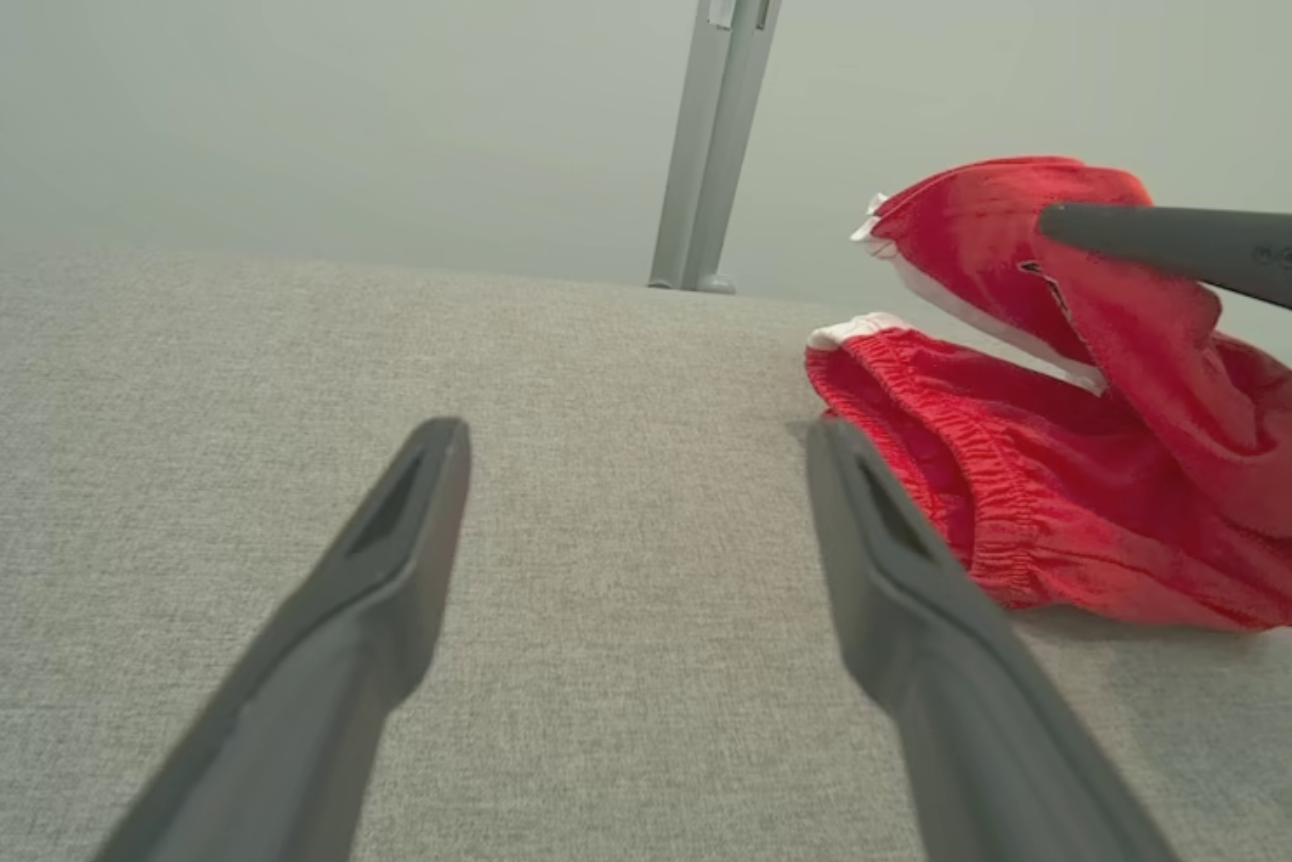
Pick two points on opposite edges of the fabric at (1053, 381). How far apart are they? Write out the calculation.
Physical size: about 19.0 cm
Edge pixels: (901, 193), (1256, 631)
Size in the image = sqrt((1256 - 901)^2 + (631 - 193)^2) = 564 px
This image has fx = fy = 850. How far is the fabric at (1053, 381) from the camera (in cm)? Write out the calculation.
Distance = focal length * physical size / size in the image = 850 * 19.0 / 564 = 28.6 cm
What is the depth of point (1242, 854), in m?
0.223
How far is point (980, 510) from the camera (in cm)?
26.5
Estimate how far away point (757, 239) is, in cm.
81.6
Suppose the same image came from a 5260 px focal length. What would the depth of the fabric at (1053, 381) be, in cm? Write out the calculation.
Distance = focal length * physical size / size in the image = 5260 * 19.0 / 564 = 177.2 cm
